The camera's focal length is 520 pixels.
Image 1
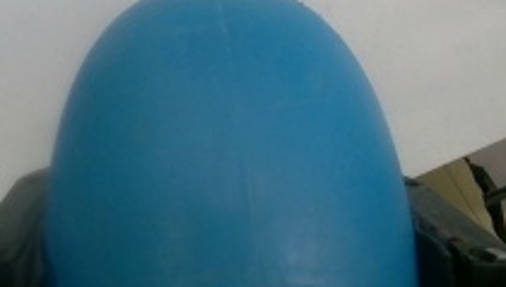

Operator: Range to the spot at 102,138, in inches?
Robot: roughly 3.1 inches
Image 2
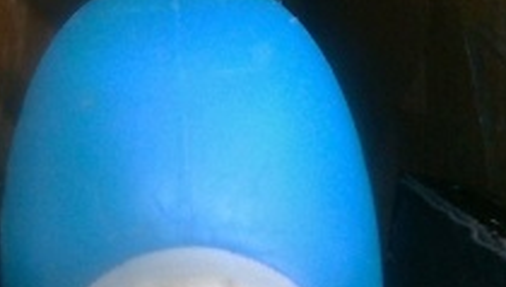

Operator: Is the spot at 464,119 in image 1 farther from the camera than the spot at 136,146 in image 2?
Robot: yes
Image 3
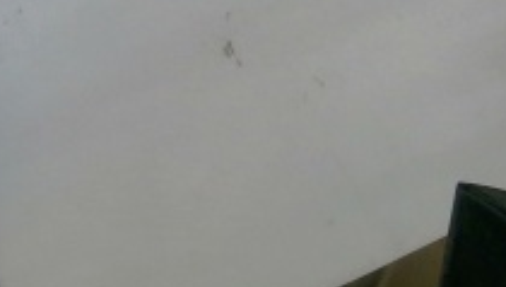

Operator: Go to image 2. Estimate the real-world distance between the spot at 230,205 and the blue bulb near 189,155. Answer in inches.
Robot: roughly 0.4 inches
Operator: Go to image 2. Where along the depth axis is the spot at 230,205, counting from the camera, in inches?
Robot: roughly 2.8 inches
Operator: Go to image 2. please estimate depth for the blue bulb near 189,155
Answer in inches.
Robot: roughly 2.8 inches
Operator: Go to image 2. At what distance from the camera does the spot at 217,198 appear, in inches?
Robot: roughly 2.8 inches
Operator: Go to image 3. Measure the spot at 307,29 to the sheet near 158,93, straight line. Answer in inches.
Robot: roughly 3.9 inches
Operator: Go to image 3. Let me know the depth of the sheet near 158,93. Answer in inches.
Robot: roughly 12.2 inches
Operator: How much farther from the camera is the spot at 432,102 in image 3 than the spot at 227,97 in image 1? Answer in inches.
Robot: 10.8 inches
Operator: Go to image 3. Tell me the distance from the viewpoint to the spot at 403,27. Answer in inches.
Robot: roughly 13.6 inches
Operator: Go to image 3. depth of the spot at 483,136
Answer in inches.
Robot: roughly 14.2 inches
